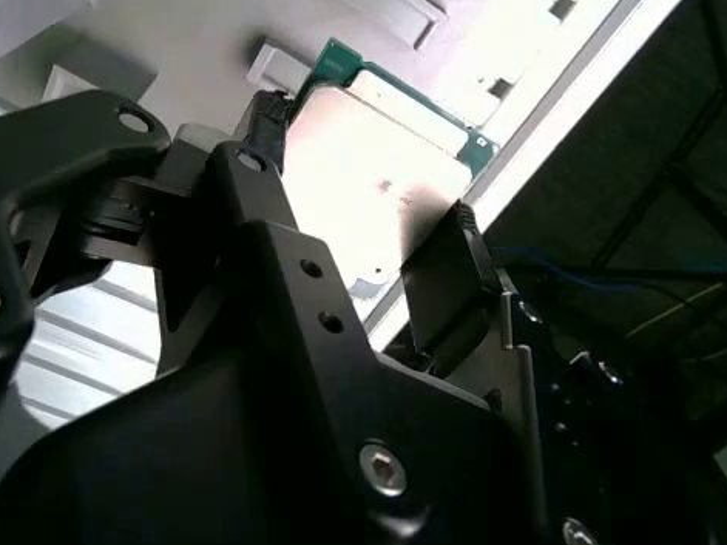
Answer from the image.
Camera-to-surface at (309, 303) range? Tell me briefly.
Depth: 8.3 centimeters.
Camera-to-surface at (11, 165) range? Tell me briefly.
Depth: 8.0 centimeters.
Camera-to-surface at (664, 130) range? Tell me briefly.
Depth: 118.0 centimeters.
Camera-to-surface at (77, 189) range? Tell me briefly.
Depth: 9.1 centimeters.
